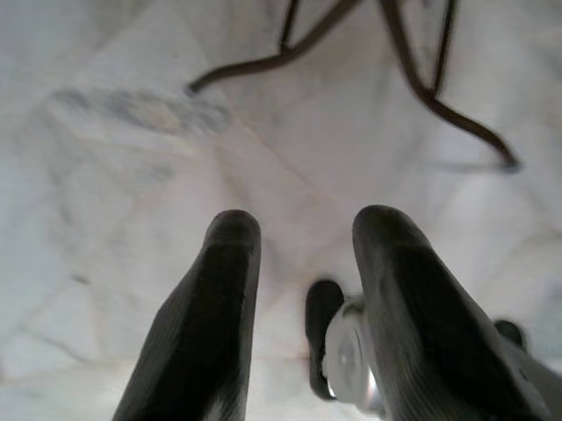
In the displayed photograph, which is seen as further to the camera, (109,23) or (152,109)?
(109,23)

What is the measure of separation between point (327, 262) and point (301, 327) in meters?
0.122

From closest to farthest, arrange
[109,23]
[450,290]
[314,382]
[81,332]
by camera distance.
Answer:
[450,290] → [314,382] → [81,332] → [109,23]

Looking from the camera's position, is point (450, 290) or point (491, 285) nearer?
point (450, 290)

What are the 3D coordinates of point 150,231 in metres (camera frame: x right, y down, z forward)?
(-0.237, 0.048, 0.648)

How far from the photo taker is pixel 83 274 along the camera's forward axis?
0.647m

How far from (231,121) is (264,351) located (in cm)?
42.0

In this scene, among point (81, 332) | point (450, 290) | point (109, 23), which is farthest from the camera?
point (109, 23)

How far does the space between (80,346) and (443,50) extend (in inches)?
37.10

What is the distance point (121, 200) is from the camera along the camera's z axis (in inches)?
25.87

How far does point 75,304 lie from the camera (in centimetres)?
64.1

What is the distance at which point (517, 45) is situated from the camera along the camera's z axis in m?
0.859

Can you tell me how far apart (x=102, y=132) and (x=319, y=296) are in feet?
1.684

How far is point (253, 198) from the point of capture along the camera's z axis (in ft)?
2.135

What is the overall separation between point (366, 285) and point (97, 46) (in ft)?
2.965

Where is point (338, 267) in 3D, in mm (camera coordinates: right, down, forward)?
(101, 109, 632)

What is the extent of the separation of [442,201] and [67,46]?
87.1 cm

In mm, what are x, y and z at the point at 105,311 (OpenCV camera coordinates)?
(-314, 191, 637)

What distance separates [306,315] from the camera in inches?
23.66

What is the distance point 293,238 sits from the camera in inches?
25.24

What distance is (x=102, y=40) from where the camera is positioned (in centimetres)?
79.7

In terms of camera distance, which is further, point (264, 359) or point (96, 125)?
point (96, 125)

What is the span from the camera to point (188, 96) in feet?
2.262
